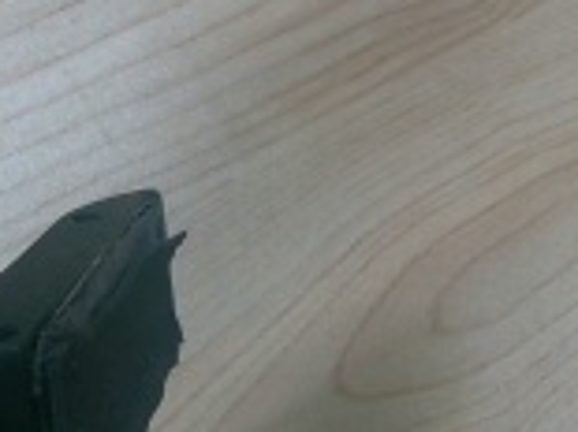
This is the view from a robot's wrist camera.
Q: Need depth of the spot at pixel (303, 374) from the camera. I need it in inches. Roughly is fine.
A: 6 in
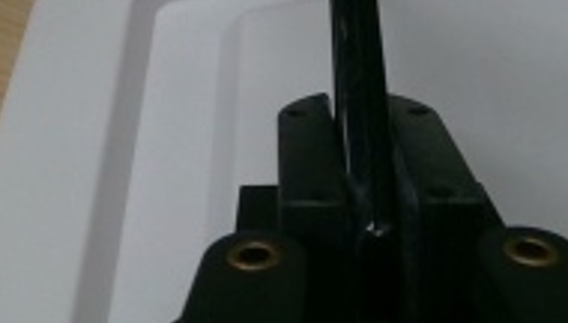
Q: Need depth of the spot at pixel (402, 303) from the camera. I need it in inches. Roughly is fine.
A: 3 in
